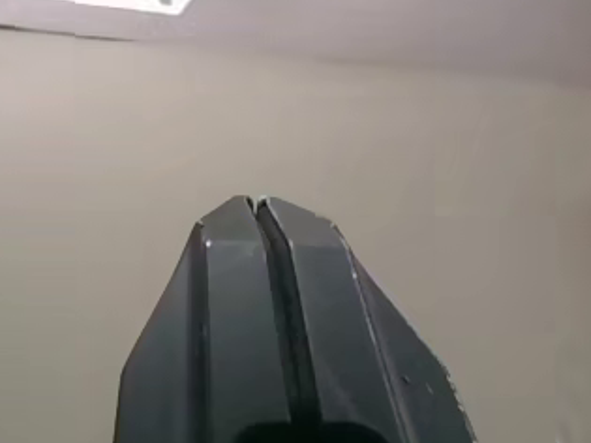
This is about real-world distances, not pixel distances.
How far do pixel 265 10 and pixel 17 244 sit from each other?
0.524ft

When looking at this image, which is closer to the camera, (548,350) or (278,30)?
(548,350)

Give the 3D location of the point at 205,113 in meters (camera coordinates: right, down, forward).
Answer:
(-0.028, -0.033, 0.227)

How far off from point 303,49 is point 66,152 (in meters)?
0.101

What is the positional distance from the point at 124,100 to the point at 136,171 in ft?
0.127

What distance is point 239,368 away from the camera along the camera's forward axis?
65 mm

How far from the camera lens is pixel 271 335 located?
0.069 metres

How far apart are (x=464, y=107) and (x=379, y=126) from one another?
0.101ft

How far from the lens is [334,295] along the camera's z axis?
76mm

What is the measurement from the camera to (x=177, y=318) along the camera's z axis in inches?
2.79

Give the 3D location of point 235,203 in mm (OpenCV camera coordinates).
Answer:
(-8, -2, 94)

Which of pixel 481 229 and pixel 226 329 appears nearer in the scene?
pixel 226 329

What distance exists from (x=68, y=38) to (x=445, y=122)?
0.144m

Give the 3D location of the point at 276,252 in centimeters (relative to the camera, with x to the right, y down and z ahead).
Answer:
(-0.2, 0.3, 8.0)

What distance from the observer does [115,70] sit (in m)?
0.245

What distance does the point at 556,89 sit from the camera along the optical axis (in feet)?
0.830

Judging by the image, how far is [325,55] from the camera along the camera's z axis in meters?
0.262

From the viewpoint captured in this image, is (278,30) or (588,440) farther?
(278,30)

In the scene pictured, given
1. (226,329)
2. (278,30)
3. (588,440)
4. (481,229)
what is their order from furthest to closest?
1. (278,30)
2. (481,229)
3. (588,440)
4. (226,329)

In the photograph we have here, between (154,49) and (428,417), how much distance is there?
218 millimetres

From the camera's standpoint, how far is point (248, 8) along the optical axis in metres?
0.295

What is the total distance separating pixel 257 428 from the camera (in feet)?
0.202

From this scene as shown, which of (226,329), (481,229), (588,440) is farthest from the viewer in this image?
(481,229)
